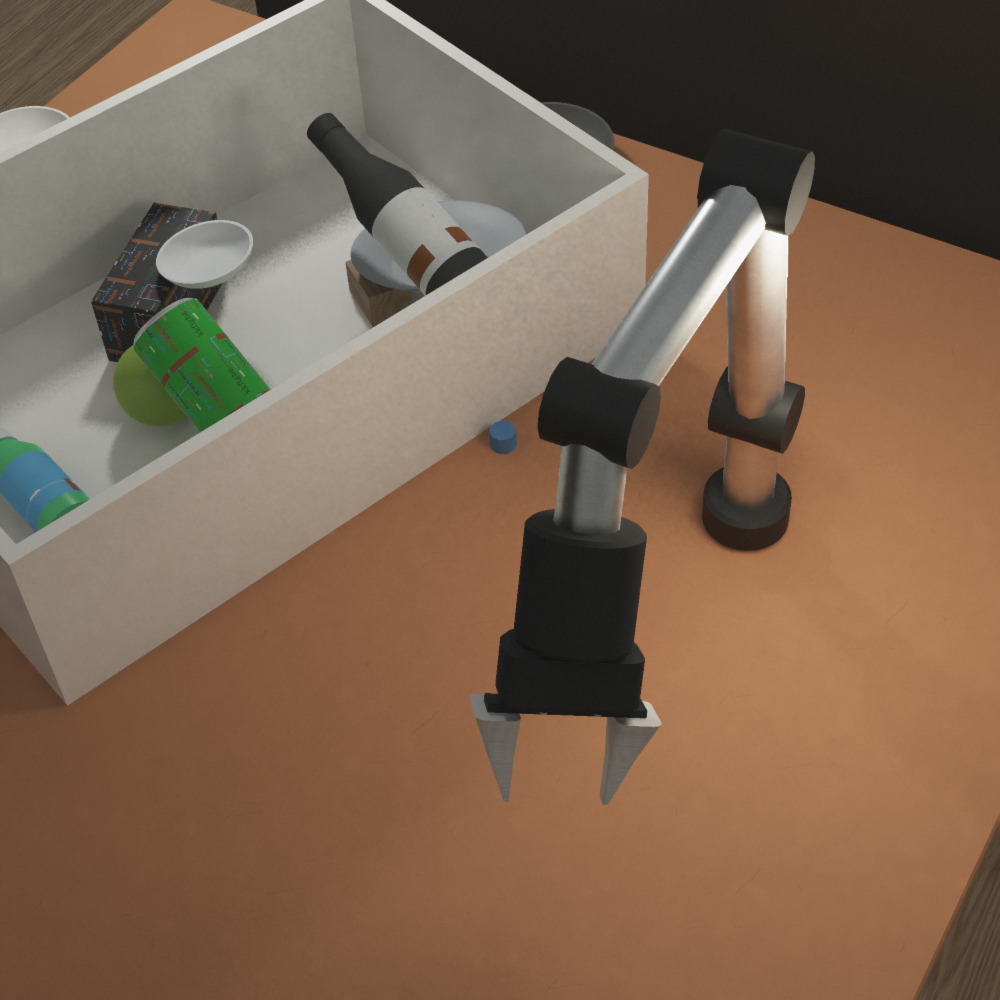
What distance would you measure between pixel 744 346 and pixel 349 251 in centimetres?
54.0

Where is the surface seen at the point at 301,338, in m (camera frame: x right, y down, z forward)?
(-0.177, -0.144, 1.542)

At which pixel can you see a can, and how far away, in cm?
(197, 363), 136.8 cm

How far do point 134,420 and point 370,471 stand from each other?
236 mm

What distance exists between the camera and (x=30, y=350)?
5.074ft

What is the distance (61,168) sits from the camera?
59.08 inches

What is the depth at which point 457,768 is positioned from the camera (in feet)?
4.099

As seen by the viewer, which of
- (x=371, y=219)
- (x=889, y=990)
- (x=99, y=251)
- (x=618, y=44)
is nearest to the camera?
(x=889, y=990)

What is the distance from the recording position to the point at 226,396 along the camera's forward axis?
136.6cm

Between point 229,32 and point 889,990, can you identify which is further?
point 229,32

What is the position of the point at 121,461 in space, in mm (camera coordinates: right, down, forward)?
(-319, -32, 1454)

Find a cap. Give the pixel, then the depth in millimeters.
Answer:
(503,437), 1435 millimeters

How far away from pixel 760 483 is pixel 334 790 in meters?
0.398

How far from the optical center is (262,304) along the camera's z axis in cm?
157.3

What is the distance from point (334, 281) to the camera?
158.9 centimetres

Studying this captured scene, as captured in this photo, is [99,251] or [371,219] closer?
[371,219]

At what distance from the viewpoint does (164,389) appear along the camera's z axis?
1427 millimetres

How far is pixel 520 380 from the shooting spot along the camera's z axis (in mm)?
1457

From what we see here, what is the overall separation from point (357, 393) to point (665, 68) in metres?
0.669
